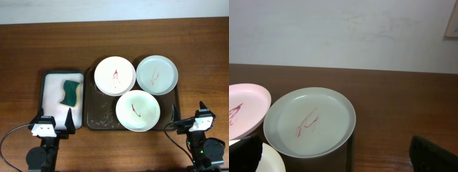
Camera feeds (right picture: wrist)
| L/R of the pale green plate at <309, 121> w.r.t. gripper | Left |
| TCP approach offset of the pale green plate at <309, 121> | 20.1 cm |
